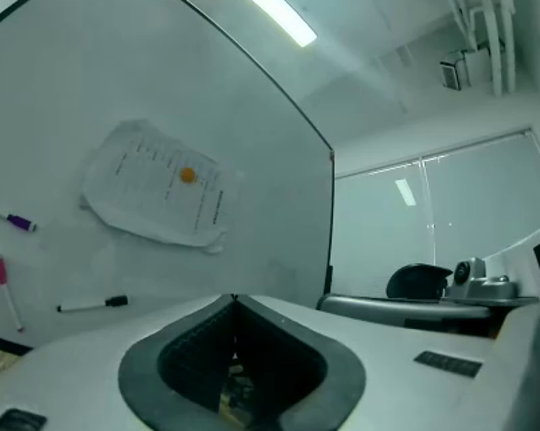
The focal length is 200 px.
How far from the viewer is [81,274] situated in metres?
0.22

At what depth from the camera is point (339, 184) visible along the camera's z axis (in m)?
2.60

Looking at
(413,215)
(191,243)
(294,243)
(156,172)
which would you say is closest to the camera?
(156,172)

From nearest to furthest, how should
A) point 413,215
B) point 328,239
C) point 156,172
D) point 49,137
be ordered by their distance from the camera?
point 49,137 < point 156,172 < point 328,239 < point 413,215

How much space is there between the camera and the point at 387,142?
225.2 centimetres

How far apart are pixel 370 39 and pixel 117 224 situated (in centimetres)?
281.4

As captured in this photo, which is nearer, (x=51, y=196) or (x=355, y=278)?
(x=51, y=196)

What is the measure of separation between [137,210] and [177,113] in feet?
0.74

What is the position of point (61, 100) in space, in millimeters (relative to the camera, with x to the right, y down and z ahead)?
(-330, -187, 191)

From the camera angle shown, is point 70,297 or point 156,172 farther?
point 156,172

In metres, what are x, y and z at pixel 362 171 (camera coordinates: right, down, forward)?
(1.134, -0.524, 2.417)

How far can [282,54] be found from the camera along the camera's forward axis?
6.903 feet

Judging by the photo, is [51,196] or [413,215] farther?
[413,215]

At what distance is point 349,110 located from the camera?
2494 millimetres

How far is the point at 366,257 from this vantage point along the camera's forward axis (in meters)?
2.13

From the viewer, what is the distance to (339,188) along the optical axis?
259.0 centimetres

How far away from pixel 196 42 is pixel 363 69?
268.5 cm

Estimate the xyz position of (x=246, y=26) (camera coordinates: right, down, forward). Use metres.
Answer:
(-0.176, -2.181, 1.790)

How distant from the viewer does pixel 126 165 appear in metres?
0.28

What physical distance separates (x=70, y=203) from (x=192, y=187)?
0.23 m

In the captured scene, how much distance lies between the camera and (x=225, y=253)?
0.44 m

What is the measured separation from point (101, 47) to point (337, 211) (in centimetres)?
256.8

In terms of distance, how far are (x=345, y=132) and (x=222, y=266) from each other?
2741mm
